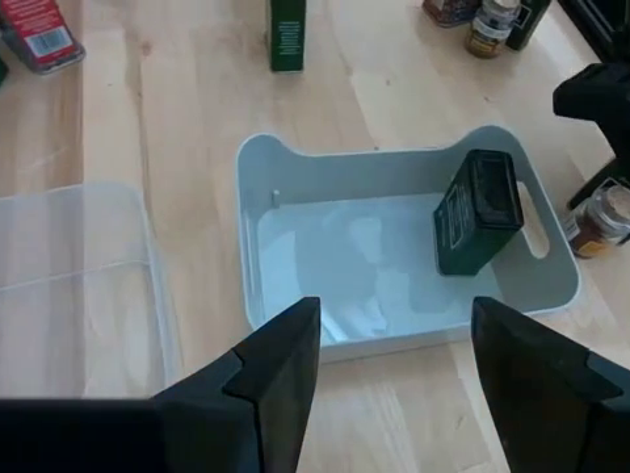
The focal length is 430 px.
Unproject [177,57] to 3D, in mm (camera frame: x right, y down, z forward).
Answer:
(-127, -167, 409)

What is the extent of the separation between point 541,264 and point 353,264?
5.18 inches

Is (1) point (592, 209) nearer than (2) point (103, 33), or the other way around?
(1) point (592, 209)

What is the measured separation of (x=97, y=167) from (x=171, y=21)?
181 mm

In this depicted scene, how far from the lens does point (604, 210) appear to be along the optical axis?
11.59 inches

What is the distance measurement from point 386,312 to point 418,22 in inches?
13.22

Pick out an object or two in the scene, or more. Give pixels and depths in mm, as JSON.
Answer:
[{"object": "tray", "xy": [273, 209], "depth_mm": 337}]

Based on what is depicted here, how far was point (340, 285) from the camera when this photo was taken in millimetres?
312

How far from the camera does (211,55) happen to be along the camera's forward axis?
41.4 centimetres

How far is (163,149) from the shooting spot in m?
0.359

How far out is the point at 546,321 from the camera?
12.12 inches

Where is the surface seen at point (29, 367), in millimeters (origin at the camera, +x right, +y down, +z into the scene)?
(-175, 81, 277)

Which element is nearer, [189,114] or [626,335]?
[626,335]

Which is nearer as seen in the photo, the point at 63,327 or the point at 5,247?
the point at 63,327

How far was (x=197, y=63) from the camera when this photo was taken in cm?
40.7

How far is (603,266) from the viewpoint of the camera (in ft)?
1.089

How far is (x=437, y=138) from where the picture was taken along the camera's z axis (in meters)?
0.384

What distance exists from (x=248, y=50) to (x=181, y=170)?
5.95 inches
